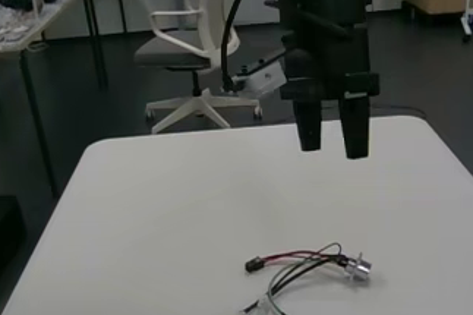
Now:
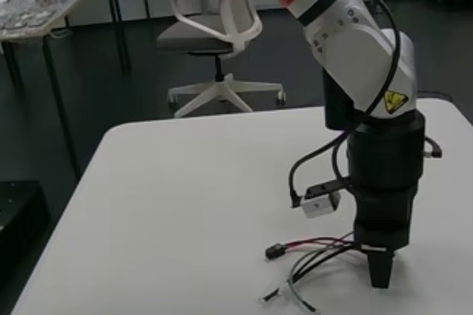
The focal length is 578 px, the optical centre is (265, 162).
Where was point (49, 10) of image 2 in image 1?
[26, 25]
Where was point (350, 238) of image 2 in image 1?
[327, 251]
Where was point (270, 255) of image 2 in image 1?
[249, 268]
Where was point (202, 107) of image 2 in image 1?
[180, 122]
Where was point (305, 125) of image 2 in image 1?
[282, 140]
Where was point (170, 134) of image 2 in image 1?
[150, 149]
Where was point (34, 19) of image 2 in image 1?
[11, 34]
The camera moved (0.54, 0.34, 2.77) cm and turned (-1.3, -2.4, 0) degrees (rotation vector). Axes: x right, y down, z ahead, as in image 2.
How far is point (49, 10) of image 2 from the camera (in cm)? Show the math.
Same point in image 1: (26, 25)
Lens distortion: small
With the camera's turn undone = (26, 25) rotated by (1.3, 2.4, 0) degrees = (53, 13)
Disparity in x = 53 - 49 = 4 px, too small to triangulate
Depth by eye: about 251.5 cm
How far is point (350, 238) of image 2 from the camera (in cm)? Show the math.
Same point in image 1: (327, 251)
Lens distortion: small
With the camera's turn undone = (327, 251) rotated by (1.3, 2.4, 0) degrees = (351, 238)
Disparity in x = 351 - 350 = 1 px, too small to triangulate
Depth by eye: about 80.3 cm
